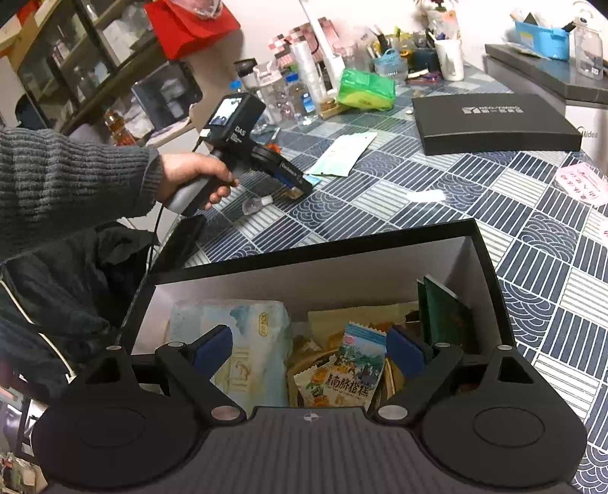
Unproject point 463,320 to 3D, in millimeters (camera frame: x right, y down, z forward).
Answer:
(116, 45, 190)

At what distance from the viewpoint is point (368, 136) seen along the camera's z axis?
1.703ft

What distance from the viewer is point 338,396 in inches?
6.00

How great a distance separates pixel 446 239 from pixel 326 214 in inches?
9.72

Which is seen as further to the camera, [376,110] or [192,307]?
[376,110]

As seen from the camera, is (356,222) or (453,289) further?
(356,222)

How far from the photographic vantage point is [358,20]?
2.525 feet

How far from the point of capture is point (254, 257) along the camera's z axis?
9.22 inches

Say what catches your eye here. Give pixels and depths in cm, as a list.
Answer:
- black box [486,265]: 16.1 cm

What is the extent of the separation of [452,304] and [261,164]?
0.283m

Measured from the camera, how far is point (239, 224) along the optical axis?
485 mm

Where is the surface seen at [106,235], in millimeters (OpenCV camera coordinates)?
(-478, -61, 539)

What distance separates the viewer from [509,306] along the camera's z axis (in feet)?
0.772

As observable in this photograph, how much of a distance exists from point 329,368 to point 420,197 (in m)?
0.295

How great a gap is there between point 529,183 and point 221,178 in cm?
44.1

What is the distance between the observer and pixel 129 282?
59.5 centimetres

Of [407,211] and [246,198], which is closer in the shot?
[407,211]

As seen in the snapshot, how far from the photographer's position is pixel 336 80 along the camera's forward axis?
0.737 m
